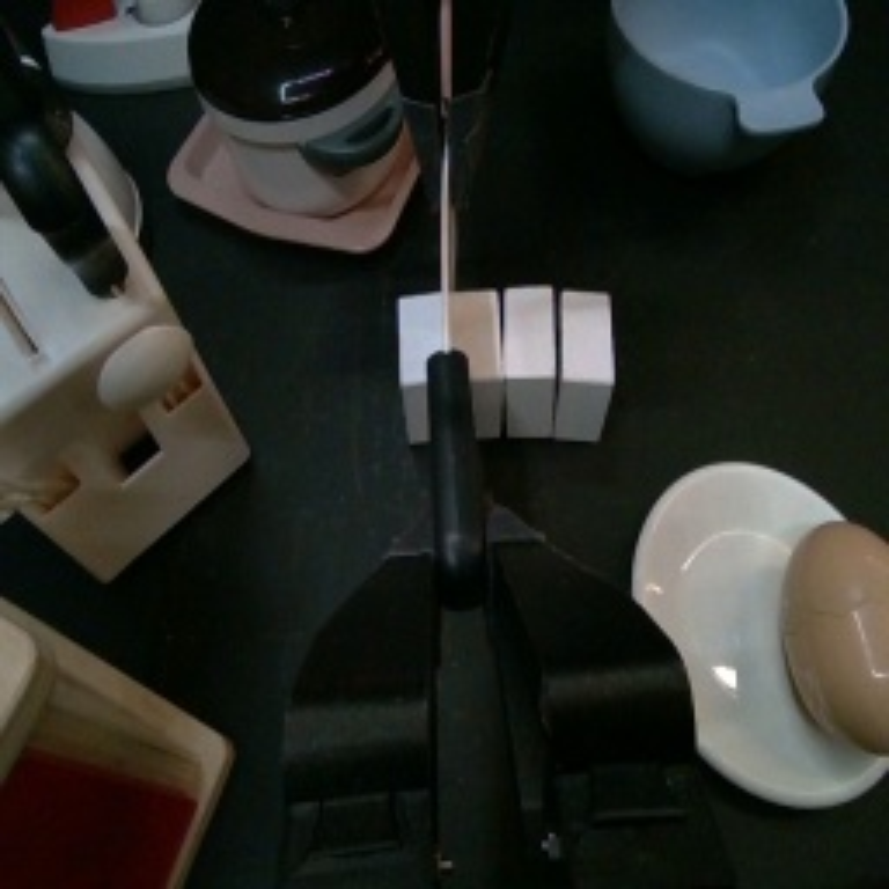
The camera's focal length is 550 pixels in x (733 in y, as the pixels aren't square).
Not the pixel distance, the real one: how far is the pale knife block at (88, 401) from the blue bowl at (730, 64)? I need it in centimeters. Roughly 33.3 cm in a straight line.
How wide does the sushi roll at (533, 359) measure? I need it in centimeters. roughly 1.8 cm
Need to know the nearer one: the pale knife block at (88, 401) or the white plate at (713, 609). The pale knife block is closer to the camera.
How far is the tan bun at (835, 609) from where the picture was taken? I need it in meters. It's about 0.159 m away.
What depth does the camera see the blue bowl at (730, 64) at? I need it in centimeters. 29.9 cm or so.
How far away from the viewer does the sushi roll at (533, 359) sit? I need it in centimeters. 19.8 cm from the camera.
